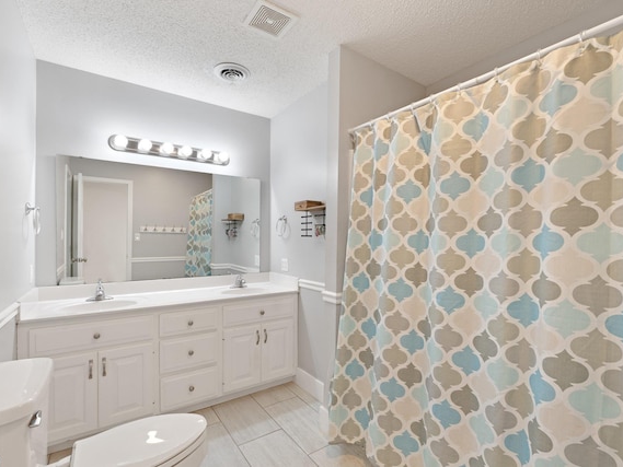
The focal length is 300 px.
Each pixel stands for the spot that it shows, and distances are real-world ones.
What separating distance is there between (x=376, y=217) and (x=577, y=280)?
3.20ft

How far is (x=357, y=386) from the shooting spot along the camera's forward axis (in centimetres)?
184

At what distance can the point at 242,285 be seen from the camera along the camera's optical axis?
2.81 metres

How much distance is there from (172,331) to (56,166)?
4.80ft

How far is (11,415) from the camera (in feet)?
2.89

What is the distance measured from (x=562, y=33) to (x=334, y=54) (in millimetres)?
1316

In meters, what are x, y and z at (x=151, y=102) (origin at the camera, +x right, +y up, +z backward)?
(-1.34, 1.11, -2.59)

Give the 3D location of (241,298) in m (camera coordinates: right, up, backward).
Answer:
(-0.54, -0.50, -2.37)

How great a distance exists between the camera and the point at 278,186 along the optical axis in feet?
9.89

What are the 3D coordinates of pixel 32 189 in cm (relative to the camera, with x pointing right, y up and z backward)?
(-184, 29, -205)

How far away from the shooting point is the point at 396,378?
161cm

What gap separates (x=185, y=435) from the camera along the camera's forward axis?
1.21 m

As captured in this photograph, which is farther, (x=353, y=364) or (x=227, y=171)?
(x=227, y=171)

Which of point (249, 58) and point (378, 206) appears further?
point (249, 58)

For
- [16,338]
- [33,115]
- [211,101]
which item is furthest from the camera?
[211,101]

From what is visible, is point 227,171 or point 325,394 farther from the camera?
point 227,171

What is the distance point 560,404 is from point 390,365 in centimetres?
76

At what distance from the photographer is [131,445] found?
116 centimetres

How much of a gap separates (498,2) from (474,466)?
2.24m

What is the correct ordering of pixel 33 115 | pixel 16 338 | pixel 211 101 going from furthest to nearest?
pixel 211 101
pixel 33 115
pixel 16 338

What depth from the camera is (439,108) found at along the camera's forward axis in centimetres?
146

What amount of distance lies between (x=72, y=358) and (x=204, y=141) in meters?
1.93

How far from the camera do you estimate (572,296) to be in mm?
994
